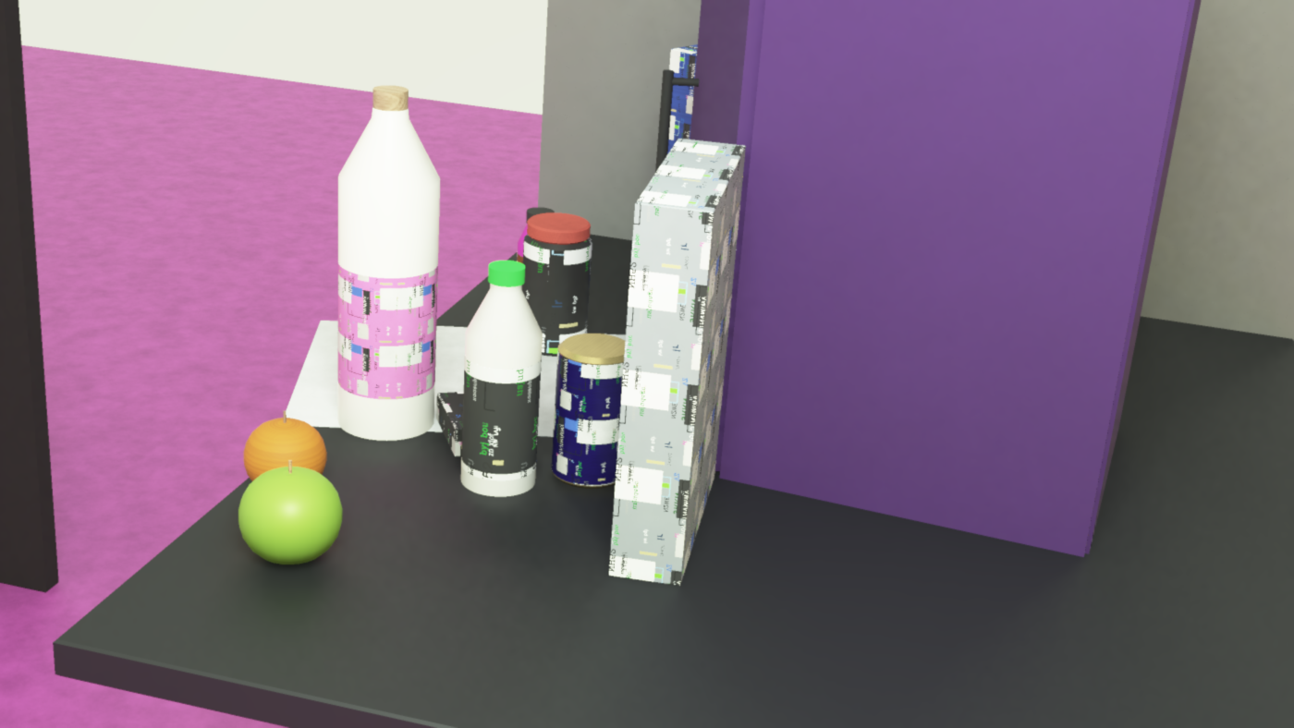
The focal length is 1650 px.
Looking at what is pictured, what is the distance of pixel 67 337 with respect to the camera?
390.2cm

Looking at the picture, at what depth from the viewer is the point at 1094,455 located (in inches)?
52.94

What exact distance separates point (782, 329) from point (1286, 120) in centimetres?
78.7

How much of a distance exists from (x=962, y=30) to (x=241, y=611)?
0.69 meters

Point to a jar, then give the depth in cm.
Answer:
(557, 275), 167.3 cm

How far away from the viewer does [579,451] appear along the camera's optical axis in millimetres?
1415

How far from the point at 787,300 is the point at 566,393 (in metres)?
0.20

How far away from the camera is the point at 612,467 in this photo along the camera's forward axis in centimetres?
142.7

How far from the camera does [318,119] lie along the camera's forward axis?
19.715 ft

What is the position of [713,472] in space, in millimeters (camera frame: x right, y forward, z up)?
(58, 1450, -95)

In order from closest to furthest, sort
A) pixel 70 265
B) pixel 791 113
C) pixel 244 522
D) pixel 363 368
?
pixel 244 522 → pixel 791 113 → pixel 363 368 → pixel 70 265

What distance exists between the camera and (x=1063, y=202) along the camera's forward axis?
1286 mm

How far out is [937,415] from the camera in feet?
4.53

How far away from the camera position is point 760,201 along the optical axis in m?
1.37

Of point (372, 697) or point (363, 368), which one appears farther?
point (363, 368)

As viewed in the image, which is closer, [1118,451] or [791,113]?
[791,113]

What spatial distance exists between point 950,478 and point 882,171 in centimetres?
26.8

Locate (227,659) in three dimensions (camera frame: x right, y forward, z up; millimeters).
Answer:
(-290, 1144, -204)
